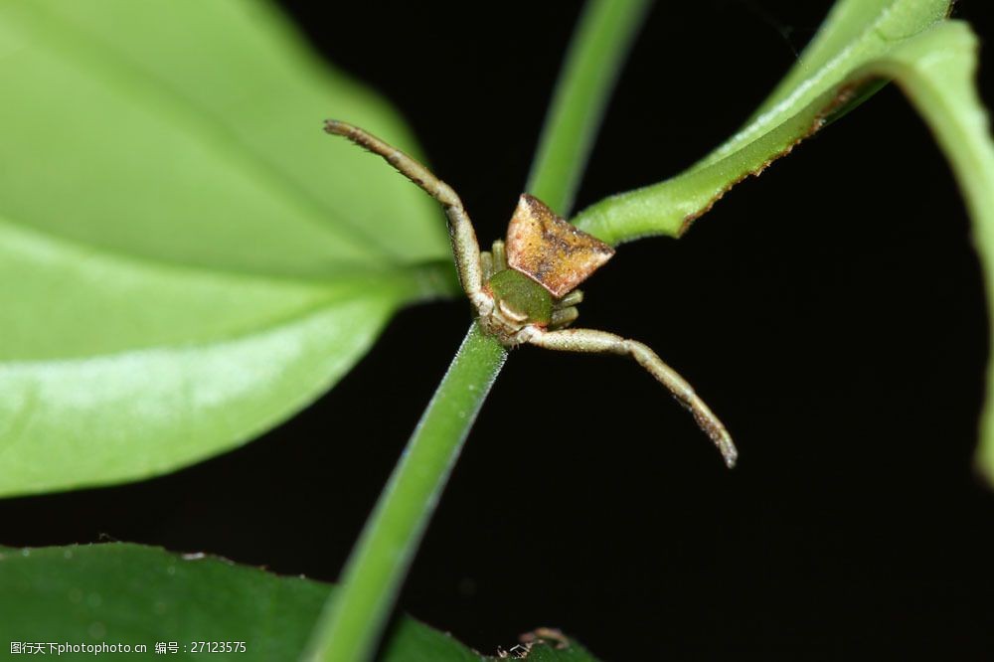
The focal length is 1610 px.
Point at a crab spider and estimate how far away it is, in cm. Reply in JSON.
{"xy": [536, 280], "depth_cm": 6.1}
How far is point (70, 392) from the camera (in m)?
0.07
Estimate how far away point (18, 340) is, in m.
0.07
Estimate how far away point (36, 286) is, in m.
0.08
